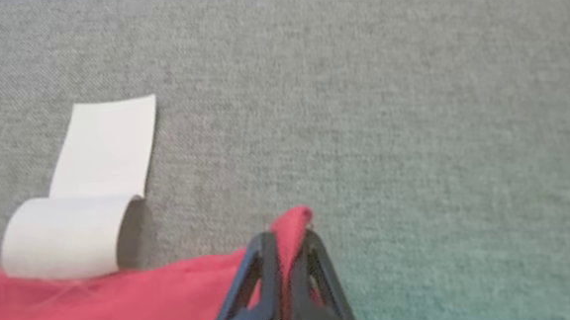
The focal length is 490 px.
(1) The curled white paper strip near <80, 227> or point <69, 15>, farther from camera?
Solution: point <69, 15>
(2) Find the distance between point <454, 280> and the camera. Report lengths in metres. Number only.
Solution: 0.108
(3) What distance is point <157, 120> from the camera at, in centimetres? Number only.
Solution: 13.7
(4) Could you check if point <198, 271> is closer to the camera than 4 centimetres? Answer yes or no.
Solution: No
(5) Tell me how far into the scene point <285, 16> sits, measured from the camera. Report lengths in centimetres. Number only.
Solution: 16.1
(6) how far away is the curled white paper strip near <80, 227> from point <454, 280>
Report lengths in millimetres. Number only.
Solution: 86
